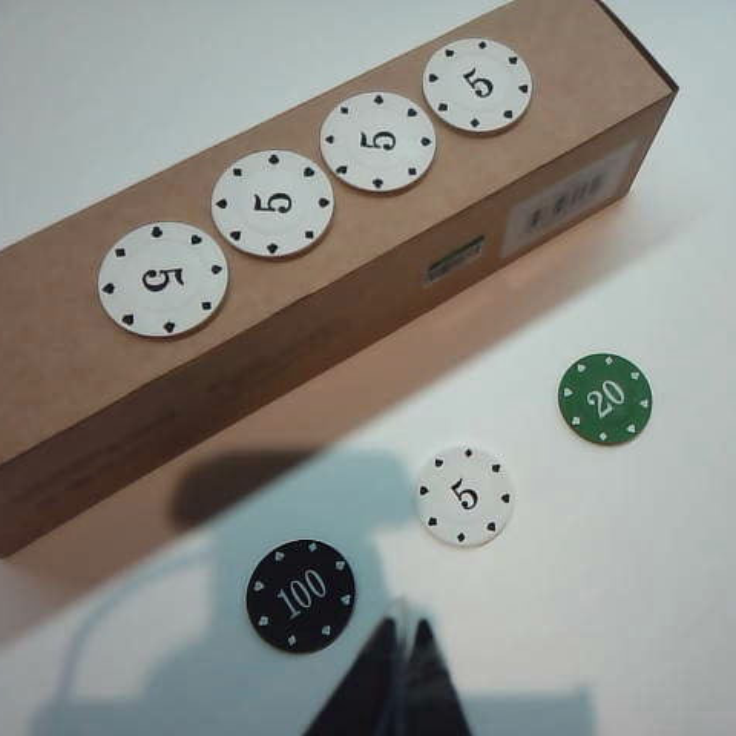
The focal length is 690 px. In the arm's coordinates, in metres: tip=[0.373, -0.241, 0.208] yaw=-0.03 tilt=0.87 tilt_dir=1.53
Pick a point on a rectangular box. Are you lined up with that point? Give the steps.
Rectangular box: at (275, 261)
Spot straight below the gripper: (432, 642)
Gap right in the image ~ -0.053 m
Gap up in the image ~ 0.111 m
Image right, in the arm's axes = (cos(yaw), sin(yaw)) = (cos(-0.03), sin(-0.03)) = (1.000, -0.030)
Image up, in the arm's axes = (-sin(yaw), cos(yaw)) = (0.030, 1.000)
Move = gap right * image right + gap up * image up = -0.053 * (1.000, -0.030) + 0.111 * (0.030, 1.000) = (-0.050, 0.113) m
New position = tip + move = (0.373, -0.241) + (-0.050, 0.113) = (0.323, -0.128) m
Distance to move = sqrt((-0.050)**2 + 0.113**2) = 0.124 m
Lined up (within 0.02 m)? 0.124 >= 0.02, so no
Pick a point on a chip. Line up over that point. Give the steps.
Chip: at (606, 399)
Spot straight below the gripper: (432, 642)
Gap right in the image ~ 0.068 m
Gap up in the image ~ 0.094 m
Image right, in the arm's axes = (cos(yaw), sin(yaw)) = (cos(-0.03), sin(-0.03)) = (1.000, -0.030)
Image up, in the arm's axes = (-sin(yaw), cos(yaw)) = (0.030, 1.000)
Move = gap right * image right + gap up * image up = 0.068 * (1.000, -0.030) + 0.094 * (0.030, 1.000) = (0.071, 0.092) m
New position = tip + move = (0.373, -0.241) + (0.071, 0.092) = (0.444, -0.149) m
Distance to move = sqrt(0.071**2 + 0.092**2) = 0.116 m
Lined up before moving (within 0.02 m)? 0.116 >= 0.02, so no
